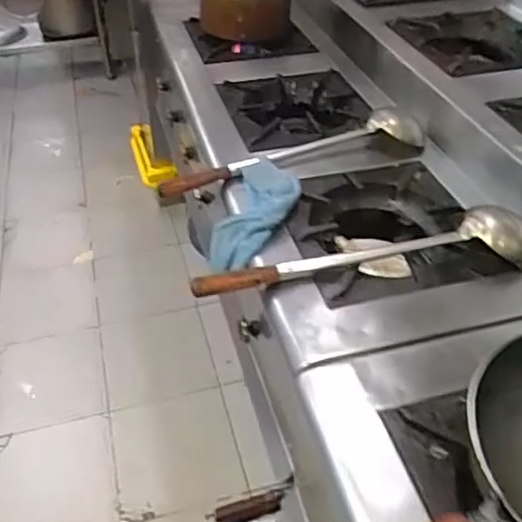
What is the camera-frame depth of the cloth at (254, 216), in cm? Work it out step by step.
Opposite edges: (284, 169), (212, 272)
True size parallel to the image plane ≈ 20.9 cm
Size in the image = √((284 - 212)² + (272 - 169)²) = 126 px
Focal length ≈ 600 px
Distance = focal length × true size / size in the image = 600 × 20.9 / 126 = 99.5 cm
